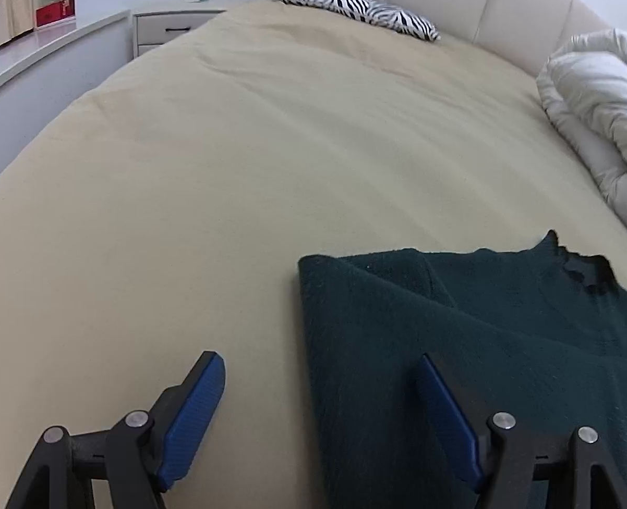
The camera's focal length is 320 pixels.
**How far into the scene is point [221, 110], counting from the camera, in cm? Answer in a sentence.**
The distance between the lens and point [221, 110] is 26.4 centimetres.

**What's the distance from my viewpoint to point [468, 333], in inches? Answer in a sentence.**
In this image, the depth of point [468, 333] is roughly 5.9 inches.

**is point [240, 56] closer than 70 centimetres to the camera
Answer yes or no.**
yes

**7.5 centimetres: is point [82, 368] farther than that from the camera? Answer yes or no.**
yes

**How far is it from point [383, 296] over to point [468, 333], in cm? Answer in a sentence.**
The distance separating point [383, 296] and point [468, 333] is roughly 5.2 centimetres.

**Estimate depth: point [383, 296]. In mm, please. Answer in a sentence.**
Relative to the camera, point [383, 296] sits at a depth of 153 millimetres.

